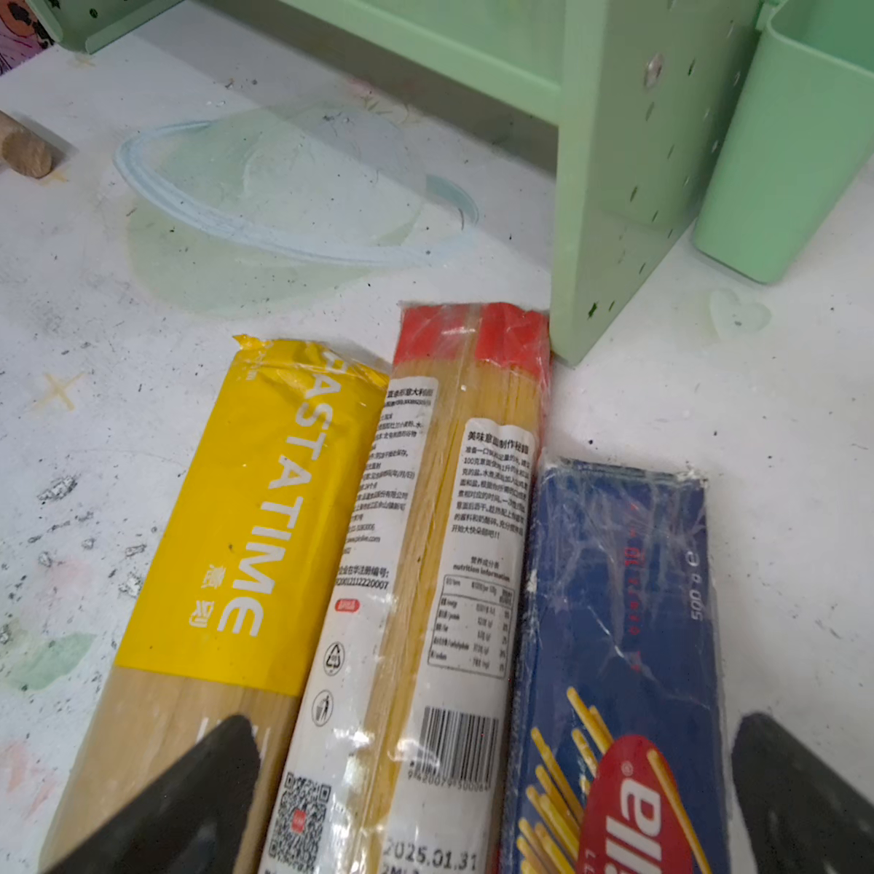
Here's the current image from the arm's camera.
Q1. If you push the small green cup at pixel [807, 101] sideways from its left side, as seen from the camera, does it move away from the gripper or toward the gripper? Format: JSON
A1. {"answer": "away from the gripper"}

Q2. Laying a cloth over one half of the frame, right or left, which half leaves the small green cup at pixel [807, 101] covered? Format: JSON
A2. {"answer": "right"}

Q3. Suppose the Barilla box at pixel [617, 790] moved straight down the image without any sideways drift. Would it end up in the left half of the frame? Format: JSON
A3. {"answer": "no"}

